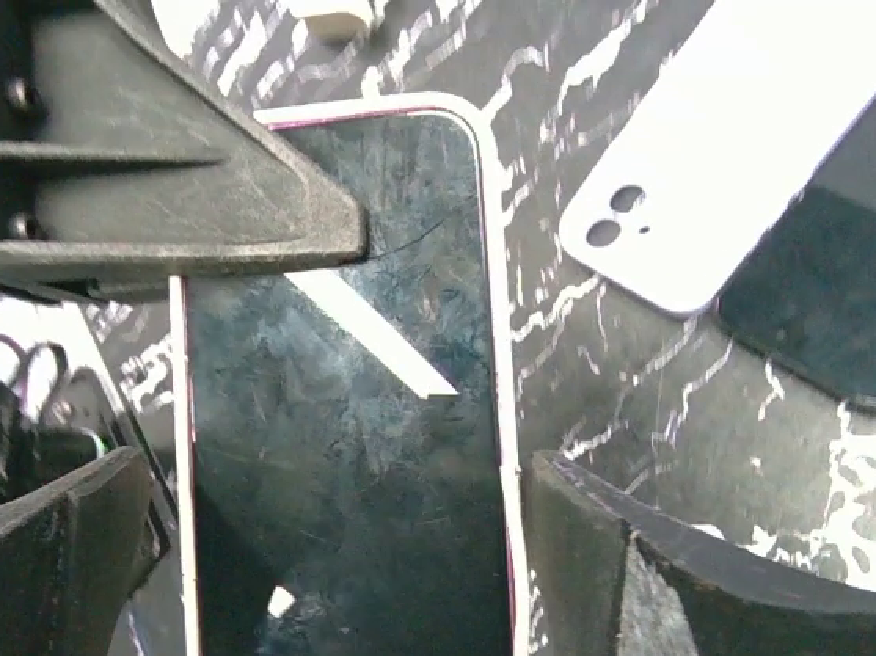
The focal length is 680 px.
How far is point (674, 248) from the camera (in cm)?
27.7
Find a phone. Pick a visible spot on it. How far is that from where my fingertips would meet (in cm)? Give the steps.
Where the fingertips would meet: pixel (332, 464), depth ≈ 14.9 cm
Phone: pixel (355, 572), depth ≈ 14.6 cm
Forward = object depth - fingertip depth = 14.6 - 14.9 = -0.3 cm
Right of the fingertips ≈ 0.5 cm
Down from the fingertips ≈ 2.3 cm
Straight-line distance = √(forward² + right² + down²) = √((-0.3)² + 0.5² + 2.3²) = 2.4 cm
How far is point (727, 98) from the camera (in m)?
0.279
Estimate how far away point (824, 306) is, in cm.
23.7
